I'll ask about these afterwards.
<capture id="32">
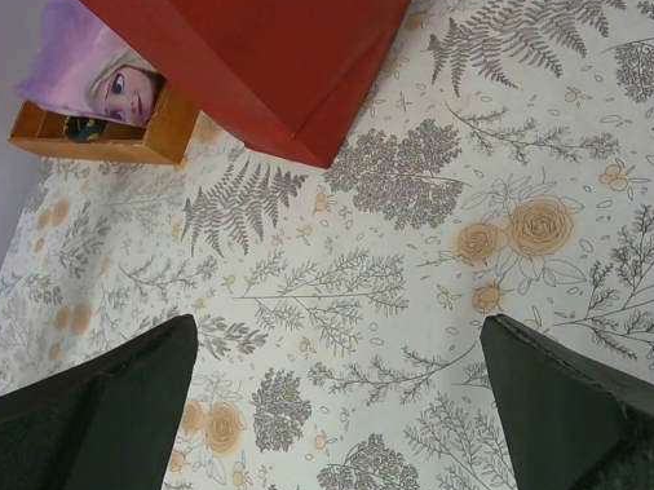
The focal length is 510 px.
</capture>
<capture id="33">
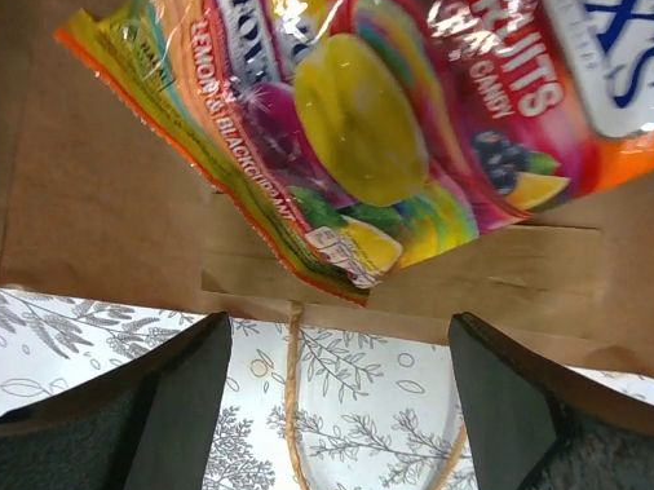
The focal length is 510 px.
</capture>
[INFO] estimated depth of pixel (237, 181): 17cm.
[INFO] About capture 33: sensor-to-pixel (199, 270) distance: 21cm.
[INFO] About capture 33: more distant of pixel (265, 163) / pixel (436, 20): Pixel (265, 163).
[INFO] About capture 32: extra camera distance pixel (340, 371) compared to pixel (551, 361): 27cm.
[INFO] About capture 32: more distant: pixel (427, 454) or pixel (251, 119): Pixel (251, 119).
